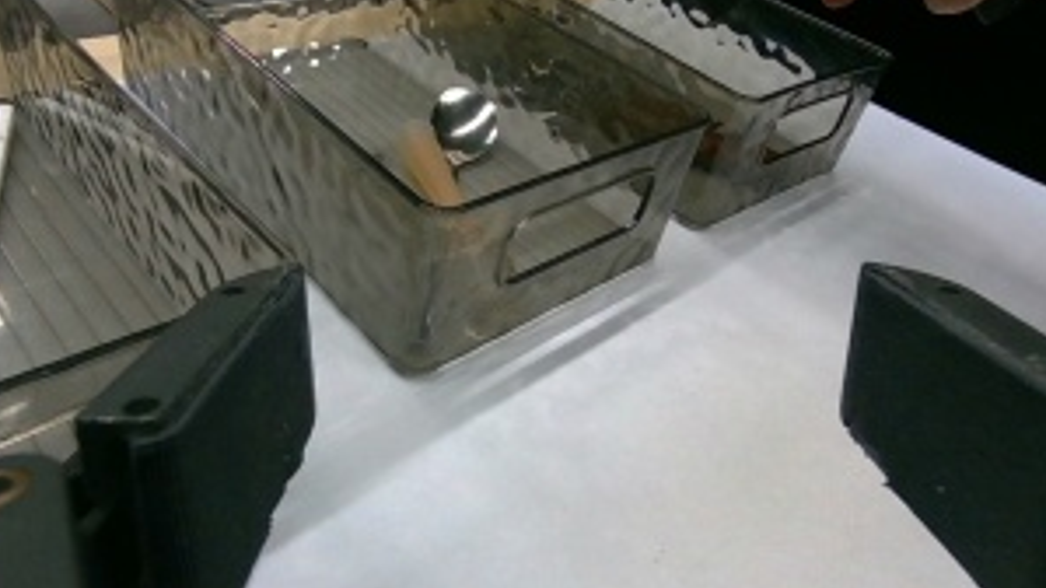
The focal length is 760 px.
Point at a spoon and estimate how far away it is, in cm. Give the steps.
Location: (463, 117)
Opposite edges: (463, 89), (463, 162)
Apparent size = 162 − 89 = 73 px
Actual size ≈ 3.7 cm
Depth = focal length × actual size / apparent size = 760 × 3.7 / 73 = 38.5 cm
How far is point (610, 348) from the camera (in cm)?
30.9
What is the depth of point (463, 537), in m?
0.230
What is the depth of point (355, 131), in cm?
40.2
